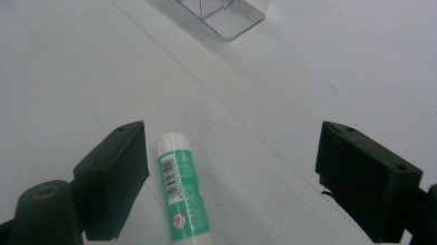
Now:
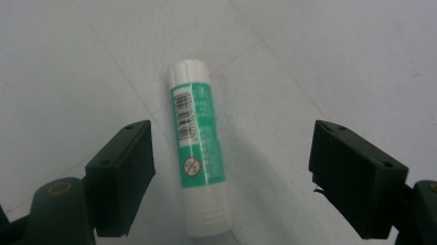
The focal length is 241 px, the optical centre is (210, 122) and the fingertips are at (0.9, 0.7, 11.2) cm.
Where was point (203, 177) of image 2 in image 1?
[190, 229]
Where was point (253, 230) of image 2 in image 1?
out of view
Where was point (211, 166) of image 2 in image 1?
[196, 218]
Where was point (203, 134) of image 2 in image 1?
[187, 191]
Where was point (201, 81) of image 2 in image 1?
[182, 148]
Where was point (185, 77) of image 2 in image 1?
[169, 147]
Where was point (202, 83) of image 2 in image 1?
[183, 150]
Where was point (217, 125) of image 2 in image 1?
[199, 183]
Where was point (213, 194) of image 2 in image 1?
out of view
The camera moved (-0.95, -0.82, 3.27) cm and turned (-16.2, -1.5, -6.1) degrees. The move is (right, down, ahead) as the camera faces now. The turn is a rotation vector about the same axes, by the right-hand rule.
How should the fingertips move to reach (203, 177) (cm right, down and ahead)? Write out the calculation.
Match in image 1: (190, 229)
Lens distortion: small
With the camera's turn undone = (190, 229) rotated by (16.2, 1.5, 6.1) degrees = (191, 153)
Shift in y = 153 - 177 = -24 px
Pixels from centre = 153 - 122 = 31 px
Depth = (focal length * move down - pixels from centre * move ahead) / shift = (241 * (-0.82) - 31 * 3.27) / (-24) = (-197.62 - 101.37) / (-24) = -298.99 / (-24) = 12.5 cm
Right of the camera = (x - centre x) * depth / focal length = (203 - 210) * 12.5 / 241 = -0.4 cm
Down from the camera = (y - centre y) * depth / focal length = (177 - 122) * 12.5 / 241 = 2.9 cm
Offset = (right, down, depth) - fingertips = (-0.4, 2.9, 12.5) - (0.9, 0.7, 11.2) = (-1.3, 2.2, 1.3) cm
Between the fingers? no
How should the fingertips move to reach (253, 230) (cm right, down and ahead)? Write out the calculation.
Match in image 1: out of view, so can't triangulate
Estimated depth: about 14.8 cm
Right of the camera = (x - centre x) * depth / focal length = (253 - 210) * 14.8 / 241 = 2.6 cm
Down from the camera = (y - centre y) * depth / focal length = (230 - 122) * 14.8 / 241 = 6.6 cm
Offset = (right, down, depth) - fingertips = (2.6, 6.6, 14.8) - (0.9, 0.7, 11.2) = (1.7, 5.9, 3.6) cm
Between the fingers? no
